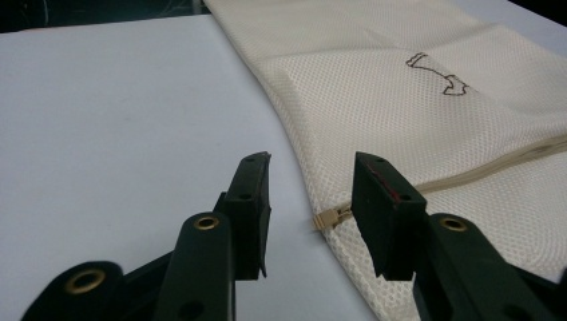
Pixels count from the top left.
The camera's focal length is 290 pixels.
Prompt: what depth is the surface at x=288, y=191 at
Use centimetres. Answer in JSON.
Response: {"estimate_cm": 20.9}

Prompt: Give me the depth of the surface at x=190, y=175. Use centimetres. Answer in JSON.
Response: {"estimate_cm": 21.0}

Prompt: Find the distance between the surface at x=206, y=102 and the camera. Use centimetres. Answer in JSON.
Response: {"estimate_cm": 26.0}

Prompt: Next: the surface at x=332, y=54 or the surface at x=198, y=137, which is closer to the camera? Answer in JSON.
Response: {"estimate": "surface at x=198, y=137"}

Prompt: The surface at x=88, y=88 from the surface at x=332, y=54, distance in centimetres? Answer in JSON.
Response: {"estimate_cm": 23.2}

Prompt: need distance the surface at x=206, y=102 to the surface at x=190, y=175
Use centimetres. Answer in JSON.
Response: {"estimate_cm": 8.0}

